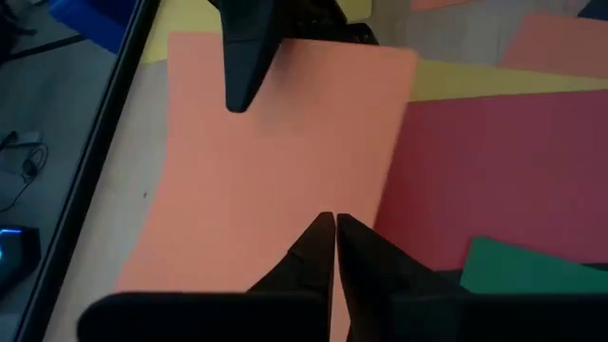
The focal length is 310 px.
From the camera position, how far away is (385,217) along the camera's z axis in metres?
0.218

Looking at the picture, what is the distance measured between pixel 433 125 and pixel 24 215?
240.8 cm

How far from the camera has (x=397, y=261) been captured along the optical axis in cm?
6.9

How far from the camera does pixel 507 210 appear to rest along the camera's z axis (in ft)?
0.616

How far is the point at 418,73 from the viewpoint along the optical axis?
23.6cm

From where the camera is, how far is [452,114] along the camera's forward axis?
217mm

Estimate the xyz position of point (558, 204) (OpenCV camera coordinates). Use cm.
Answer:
(14.7, 1.8, 17.8)

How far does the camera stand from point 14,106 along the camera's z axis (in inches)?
91.60

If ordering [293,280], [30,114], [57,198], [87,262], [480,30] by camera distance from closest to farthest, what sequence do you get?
[293,280] → [480,30] → [87,262] → [57,198] → [30,114]

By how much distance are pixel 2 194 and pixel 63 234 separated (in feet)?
7.897

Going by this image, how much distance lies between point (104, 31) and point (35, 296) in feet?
3.957

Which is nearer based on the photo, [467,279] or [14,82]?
[467,279]

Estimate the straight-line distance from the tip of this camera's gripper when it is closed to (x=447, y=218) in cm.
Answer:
12.3

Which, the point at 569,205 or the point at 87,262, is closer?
the point at 569,205

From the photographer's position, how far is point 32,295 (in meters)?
0.317

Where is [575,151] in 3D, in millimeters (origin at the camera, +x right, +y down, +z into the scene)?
(160, -13, 181)

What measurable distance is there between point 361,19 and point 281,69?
0.148 meters

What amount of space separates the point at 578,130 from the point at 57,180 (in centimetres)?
229.3

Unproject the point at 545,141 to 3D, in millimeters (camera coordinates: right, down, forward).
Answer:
(148, -20, 188)

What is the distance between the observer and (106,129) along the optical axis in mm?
374

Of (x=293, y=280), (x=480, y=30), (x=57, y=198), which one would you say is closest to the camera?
(x=293, y=280)

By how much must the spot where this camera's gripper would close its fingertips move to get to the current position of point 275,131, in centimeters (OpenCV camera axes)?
(-2.8, -4.3, 6.6)

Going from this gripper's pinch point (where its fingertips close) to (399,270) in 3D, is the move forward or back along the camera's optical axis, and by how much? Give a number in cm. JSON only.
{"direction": "back", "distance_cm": 4.5}

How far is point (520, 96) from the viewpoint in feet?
0.661

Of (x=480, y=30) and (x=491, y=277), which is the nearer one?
(x=491, y=277)

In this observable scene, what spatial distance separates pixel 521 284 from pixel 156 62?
0.434 metres

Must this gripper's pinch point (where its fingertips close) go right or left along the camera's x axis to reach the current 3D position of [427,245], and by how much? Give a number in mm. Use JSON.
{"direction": "right", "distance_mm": 69}
